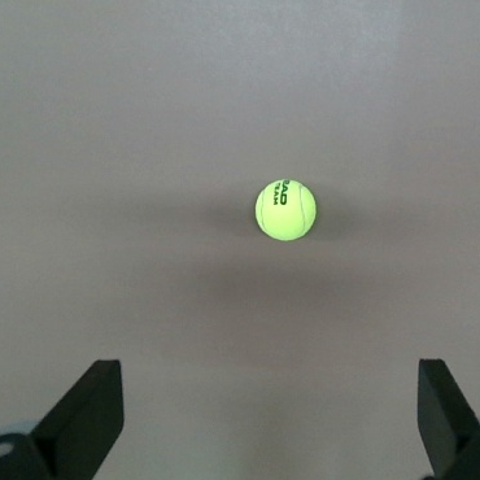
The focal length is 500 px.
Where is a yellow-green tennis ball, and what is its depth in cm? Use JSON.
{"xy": [287, 206], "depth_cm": 51.2}
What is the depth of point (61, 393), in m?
0.613
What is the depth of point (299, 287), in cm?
59.8
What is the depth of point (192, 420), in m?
0.624
